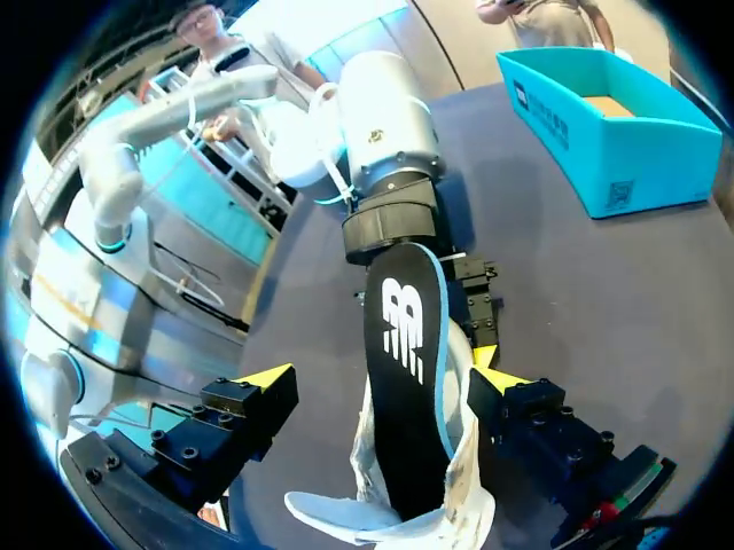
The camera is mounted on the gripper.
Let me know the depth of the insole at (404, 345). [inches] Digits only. 5.2
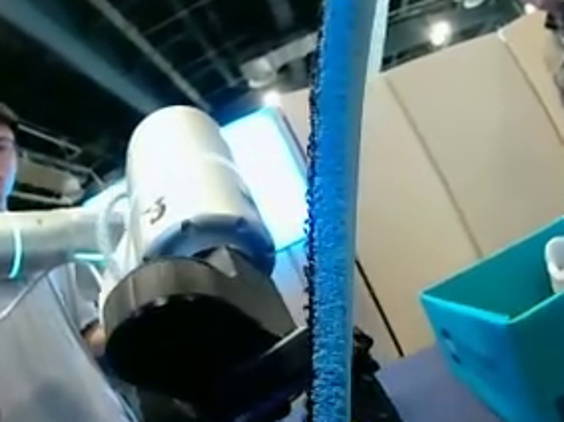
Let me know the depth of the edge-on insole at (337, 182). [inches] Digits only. 2.6
